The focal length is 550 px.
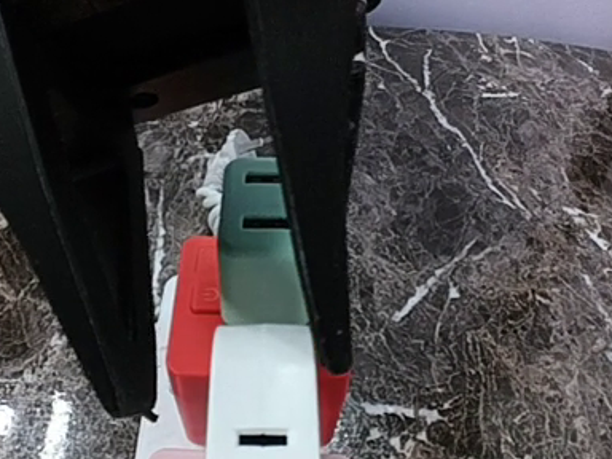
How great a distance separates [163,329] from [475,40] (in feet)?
1.46

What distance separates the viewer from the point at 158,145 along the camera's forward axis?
0.39 metres

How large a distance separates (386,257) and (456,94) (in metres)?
0.21

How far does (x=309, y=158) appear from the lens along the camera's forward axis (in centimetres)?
7.8

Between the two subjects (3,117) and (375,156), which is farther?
(375,156)

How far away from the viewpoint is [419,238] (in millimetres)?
330

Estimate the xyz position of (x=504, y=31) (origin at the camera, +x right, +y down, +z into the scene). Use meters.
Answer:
(0.242, -0.242, 0.609)

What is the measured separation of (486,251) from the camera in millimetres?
325

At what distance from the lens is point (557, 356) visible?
10.74 inches

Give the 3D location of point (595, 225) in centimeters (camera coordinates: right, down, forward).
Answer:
(20.2, -0.6, 34.6)

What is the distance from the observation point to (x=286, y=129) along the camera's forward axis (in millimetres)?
78

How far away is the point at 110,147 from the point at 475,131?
0.36m

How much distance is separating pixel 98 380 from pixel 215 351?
2.1 centimetres

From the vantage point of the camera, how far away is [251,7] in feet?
0.25

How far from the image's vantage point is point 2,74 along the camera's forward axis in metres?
0.08

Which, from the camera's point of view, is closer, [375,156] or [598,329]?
[598,329]
